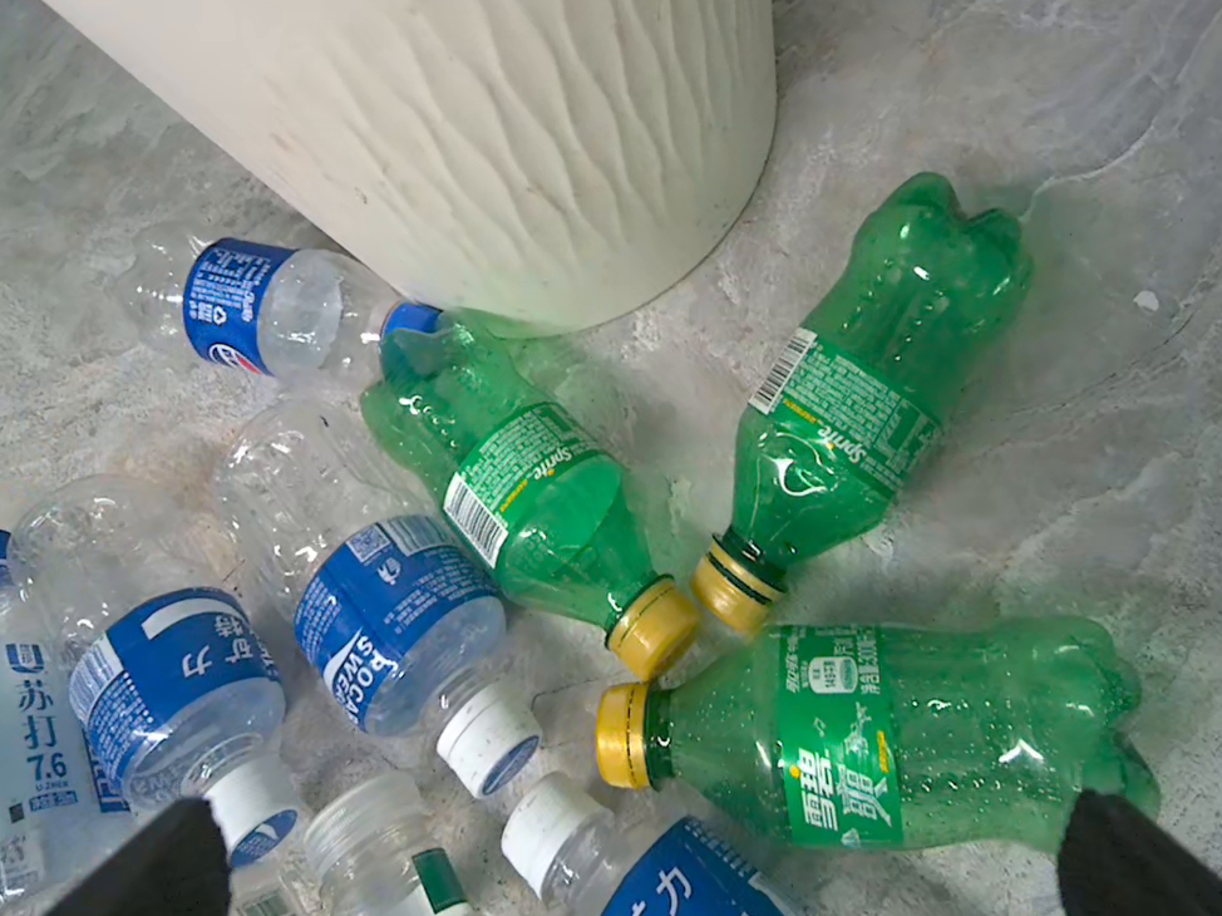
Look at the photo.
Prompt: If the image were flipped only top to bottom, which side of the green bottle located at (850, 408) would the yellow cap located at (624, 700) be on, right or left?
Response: Left

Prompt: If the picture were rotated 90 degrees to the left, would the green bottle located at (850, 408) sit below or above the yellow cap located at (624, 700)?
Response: Above

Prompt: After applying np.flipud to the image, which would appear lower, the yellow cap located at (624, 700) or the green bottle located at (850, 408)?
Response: The green bottle

